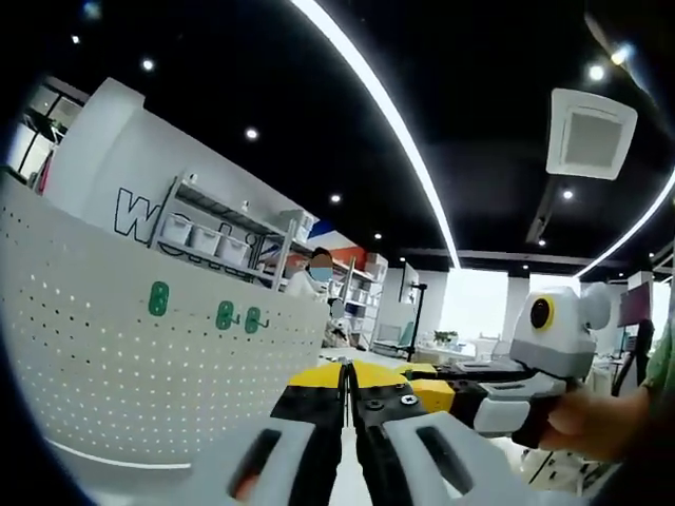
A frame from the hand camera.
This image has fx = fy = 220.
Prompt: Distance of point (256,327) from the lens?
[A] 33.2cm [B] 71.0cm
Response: [A]

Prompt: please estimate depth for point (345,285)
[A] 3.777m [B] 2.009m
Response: [A]

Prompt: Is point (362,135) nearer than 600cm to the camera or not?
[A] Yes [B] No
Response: [A]

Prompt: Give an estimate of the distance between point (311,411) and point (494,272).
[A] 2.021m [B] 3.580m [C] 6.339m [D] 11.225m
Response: [C]

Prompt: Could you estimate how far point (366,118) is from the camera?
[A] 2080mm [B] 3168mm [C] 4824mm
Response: [A]

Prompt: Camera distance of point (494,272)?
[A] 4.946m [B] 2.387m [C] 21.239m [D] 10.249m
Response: [A]

